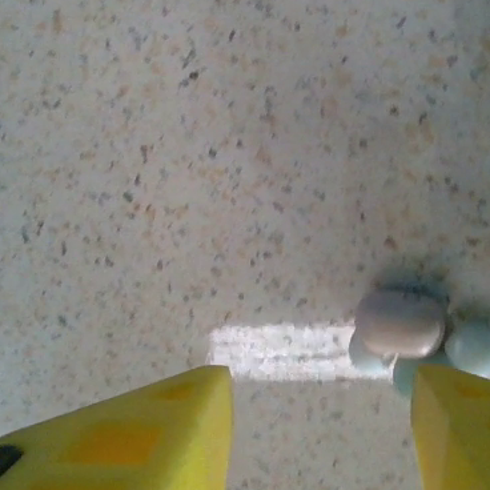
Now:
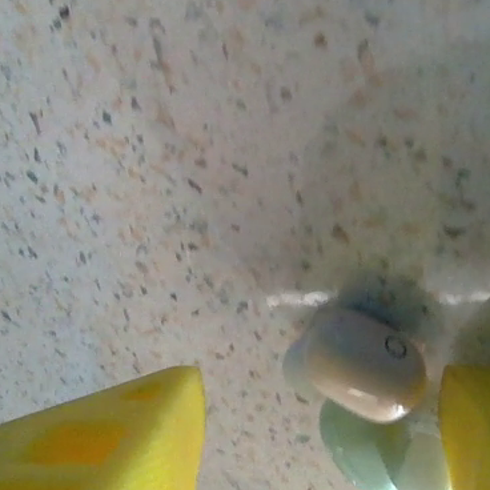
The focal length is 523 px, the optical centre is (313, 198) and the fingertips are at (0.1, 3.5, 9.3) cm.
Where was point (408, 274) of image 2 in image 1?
[438, 273]
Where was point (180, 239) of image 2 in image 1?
[257, 248]
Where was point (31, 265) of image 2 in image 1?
[104, 273]
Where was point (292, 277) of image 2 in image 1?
[348, 277]
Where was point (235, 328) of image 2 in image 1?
[291, 320]
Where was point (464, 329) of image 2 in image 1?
[477, 311]
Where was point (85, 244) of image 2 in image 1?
[166, 253]
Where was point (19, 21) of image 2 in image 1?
[150, 78]
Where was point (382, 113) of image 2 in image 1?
[431, 160]
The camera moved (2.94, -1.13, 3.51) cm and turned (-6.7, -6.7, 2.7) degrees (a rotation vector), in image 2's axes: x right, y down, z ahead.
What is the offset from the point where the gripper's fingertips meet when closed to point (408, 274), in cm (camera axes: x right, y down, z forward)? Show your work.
Match in image 1: (438, 273)
Lens distortion: small
With the camera's turn undone = (438, 273) rotated by (6.7, 6.7, -2.7) degrees = (505, 205)
Parallax in x = 505 − 408 = 97 px
Pixels from centre = 505 − 313 = 192 px
Depth = (focal length × move right − pixels from centre × move ahead) / parallax = (523 × 2.94 − 192 × 3.51) / 97 = (1537.62 − 673.92) / 97 = 863.7 / 97 = 8.9 cm
Right of the camera = (x − centre x) × depth / focal length = (408 − 313) × 8.9 / 523 = 1.6 cm
Down from the camera = (y − centre y) × depth / focal length = (274 − 198) × 8.9 / 523 = 1.3 cm
Offset = (right, down, depth) − fingertips = (1.6, 1.3, 8.9) − (0.1, 3.5, 9.3) = (1.5, -2.2, -0.4) cm
Would the fingertips close on that exact spot? no
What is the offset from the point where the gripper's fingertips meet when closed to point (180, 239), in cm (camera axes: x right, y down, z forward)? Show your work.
Match in image 1: (257, 248)
Lens distortion: small
With the camera's turn undone = (257, 248) rotated by (6.7, 6.7, -2.7) degrees = (319, 188)
Parallax in x = 319 − 180 = 139 px
Pixels from centre = 319 − 313 = 6 px
Depth = (focal length × move right − pixels from centre × move ahead) / parallax = (523 × 2.94 − 6 × 3.51) / 139 = (1537.62 − 21.06) / 139 = 1516.56 / 139 = 10.9 cm
Right of the camera = (x − centre x) × depth / focal length = (180 − 313) × 10.9 / 523 = -2.8 cm
Down from the camera = (y − centre y) × depth / focal length = (239 − 198) × 10.9 / 523 = 0.9 cm
Offset = (right, down, depth) − fingertips = (-2.8, 0.9, 10.9) − (0.1, 3.5, 9.3) = (-2.9, -2.6, 1.6) cm
Would the fingertips close on that exact spot? no
